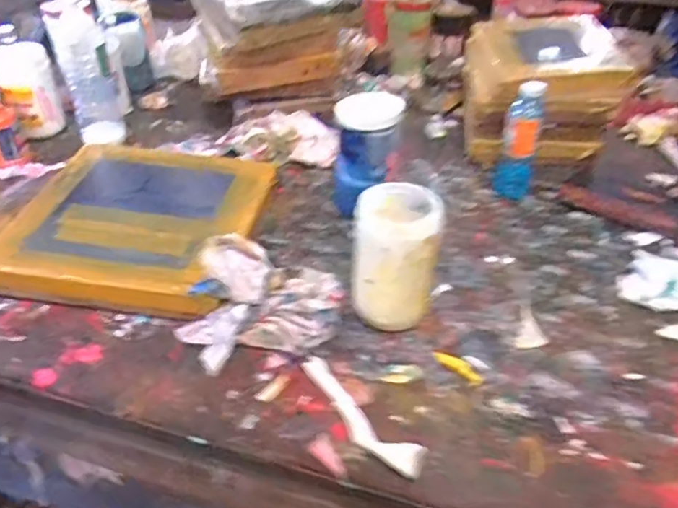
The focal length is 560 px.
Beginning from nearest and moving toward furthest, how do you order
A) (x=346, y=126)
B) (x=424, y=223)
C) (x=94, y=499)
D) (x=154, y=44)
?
1. (x=424, y=223)
2. (x=94, y=499)
3. (x=346, y=126)
4. (x=154, y=44)

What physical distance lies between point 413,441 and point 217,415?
0.699 ft

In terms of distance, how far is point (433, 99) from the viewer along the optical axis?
4.037ft

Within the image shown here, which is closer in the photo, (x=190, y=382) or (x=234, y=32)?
(x=190, y=382)

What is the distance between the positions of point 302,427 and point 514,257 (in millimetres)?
415

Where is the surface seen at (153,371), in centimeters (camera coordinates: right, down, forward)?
(-21.8, 13.8, 65.7)

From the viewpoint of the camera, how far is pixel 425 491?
551 mm

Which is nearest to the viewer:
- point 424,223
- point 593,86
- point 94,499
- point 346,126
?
point 424,223

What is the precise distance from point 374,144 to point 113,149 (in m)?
0.495

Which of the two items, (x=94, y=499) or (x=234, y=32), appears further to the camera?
(x=234, y=32)

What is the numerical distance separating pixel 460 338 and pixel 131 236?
462mm

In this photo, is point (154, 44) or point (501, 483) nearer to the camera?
point (501, 483)

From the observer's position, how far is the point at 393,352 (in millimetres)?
687

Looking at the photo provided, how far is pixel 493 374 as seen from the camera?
664 mm

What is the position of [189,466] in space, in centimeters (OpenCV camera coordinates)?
(-15.1, 21.5, 56.8)

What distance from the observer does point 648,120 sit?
3.733 ft

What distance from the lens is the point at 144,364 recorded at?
2.177 feet

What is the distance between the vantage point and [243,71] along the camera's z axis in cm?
104.7

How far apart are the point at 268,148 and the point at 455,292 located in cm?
43.7

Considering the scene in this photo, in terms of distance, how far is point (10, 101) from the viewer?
1029mm

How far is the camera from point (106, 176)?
0.951 m

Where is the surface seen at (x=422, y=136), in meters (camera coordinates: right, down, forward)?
(0.170, -0.239, 1.153)

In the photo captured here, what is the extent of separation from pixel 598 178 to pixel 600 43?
0.252m
